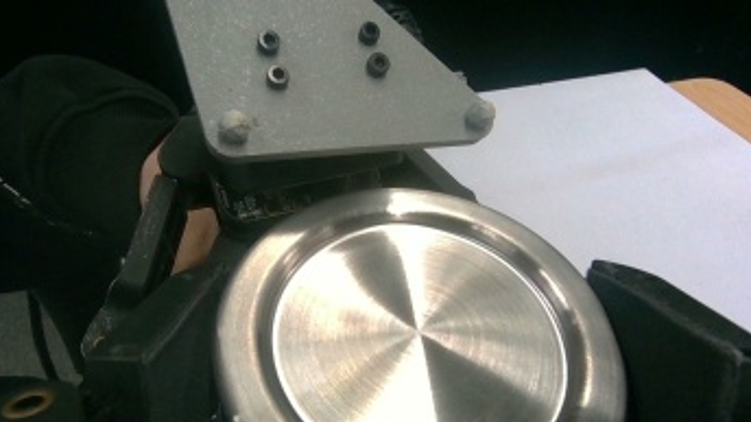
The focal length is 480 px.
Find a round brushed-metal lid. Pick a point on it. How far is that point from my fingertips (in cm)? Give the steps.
Where the fingertips would meet: pixel (401, 289), depth ~ 11.2 cm
Round brushed-metal lid: pixel (422, 350), depth ~ 7.8 cm
Ahead = object depth - fingertip depth = 7.8 - 11.2 = -3.4 cm
Right of the fingertips ~ 0.1 cm
Down from the fingertips ~ 0.8 cm
Total distance = sqrt(ahead**2 + right**2 + down**2) = sqrt((-3.4)**2 + 0.1**2 + 0.8**2) = 3.5 cm
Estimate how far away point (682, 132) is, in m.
0.43
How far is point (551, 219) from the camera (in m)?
0.36
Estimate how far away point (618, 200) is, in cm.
37.5
